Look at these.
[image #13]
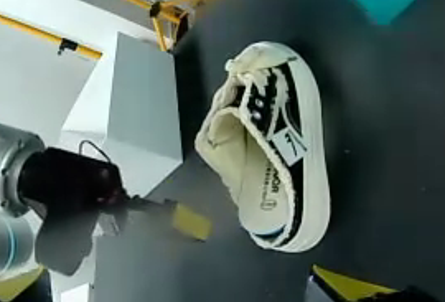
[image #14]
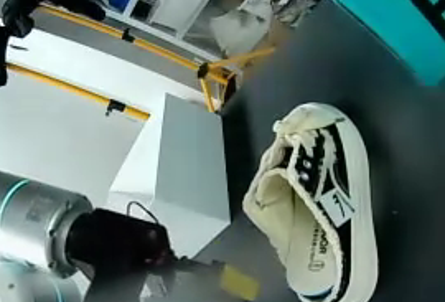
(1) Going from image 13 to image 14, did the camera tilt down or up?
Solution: up
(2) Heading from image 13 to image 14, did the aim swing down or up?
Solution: up
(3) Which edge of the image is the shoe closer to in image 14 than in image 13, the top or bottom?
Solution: bottom
